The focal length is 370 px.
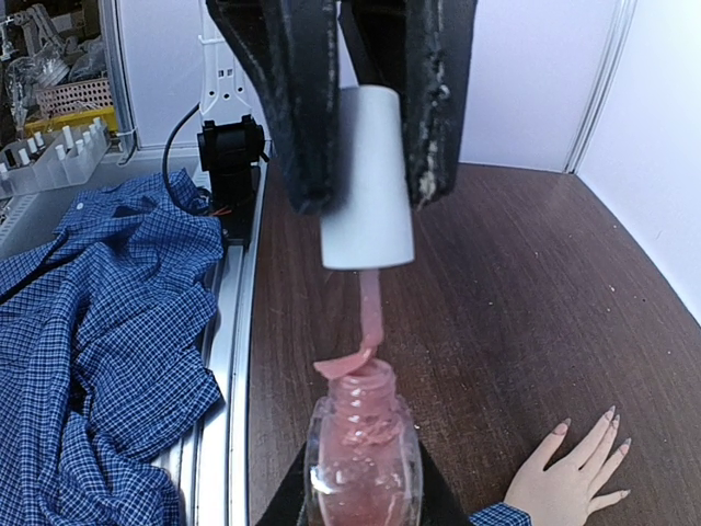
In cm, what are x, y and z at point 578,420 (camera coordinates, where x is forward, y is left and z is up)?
(32.9, -24.3, -17.4)

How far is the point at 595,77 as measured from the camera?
66.5 cm

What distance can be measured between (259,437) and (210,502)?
75 mm

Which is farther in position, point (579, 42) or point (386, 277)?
point (579, 42)

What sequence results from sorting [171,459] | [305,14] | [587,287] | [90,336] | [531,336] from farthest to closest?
[587,287] → [531,336] → [90,336] → [171,459] → [305,14]

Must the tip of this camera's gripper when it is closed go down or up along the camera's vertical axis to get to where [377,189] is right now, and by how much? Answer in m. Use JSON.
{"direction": "up", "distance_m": 0.066}

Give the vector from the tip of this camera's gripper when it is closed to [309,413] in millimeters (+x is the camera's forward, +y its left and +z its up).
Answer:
(231, 45, -87)

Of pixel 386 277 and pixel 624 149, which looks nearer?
pixel 386 277

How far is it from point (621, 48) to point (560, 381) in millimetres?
751

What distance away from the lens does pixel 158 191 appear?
0.497 m

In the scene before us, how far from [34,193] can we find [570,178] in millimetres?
1146

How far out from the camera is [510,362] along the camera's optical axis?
38.4 cm

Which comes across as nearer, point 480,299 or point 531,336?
point 531,336

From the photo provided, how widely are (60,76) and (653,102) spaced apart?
131.5 cm

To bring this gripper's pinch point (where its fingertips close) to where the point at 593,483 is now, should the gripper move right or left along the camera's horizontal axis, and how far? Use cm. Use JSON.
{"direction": "right", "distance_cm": 22.1}

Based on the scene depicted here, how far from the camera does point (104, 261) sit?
1.182ft

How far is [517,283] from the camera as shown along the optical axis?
47.8 cm

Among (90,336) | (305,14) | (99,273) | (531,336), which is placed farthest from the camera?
(531,336)

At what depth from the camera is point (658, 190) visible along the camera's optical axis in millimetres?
562

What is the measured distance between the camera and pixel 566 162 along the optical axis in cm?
81.8

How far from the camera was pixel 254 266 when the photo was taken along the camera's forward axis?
1.484 feet

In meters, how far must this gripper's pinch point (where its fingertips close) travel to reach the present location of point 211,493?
0.247

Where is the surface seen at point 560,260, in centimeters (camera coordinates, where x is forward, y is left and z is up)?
(52.6, -32.2, 0.1)

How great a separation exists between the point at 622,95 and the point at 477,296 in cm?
62.7

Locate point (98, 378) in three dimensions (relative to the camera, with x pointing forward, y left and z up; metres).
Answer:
(0.295, 0.256, -0.117)

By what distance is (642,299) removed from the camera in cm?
47.7

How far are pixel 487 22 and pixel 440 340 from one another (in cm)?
59.2
